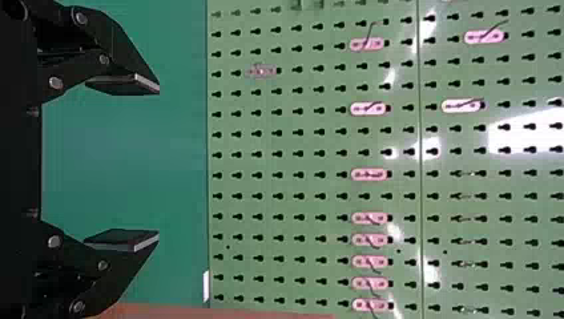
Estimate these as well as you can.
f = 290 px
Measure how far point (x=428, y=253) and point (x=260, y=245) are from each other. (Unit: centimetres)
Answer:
Point (x=428, y=253) and point (x=260, y=245) are 42.1 centimetres apart.
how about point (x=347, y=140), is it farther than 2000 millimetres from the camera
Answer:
no
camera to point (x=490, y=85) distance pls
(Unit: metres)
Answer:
Relative to the camera, point (x=490, y=85) sits at a depth of 0.678 metres.
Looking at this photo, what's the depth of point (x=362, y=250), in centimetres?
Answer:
From where the picture was taken, point (x=362, y=250) is about 72.7 centimetres away.
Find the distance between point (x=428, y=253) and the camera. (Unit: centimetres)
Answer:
In this image, the depth of point (x=428, y=253) is roughly 70.5 centimetres.
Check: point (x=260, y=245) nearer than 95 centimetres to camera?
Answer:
yes
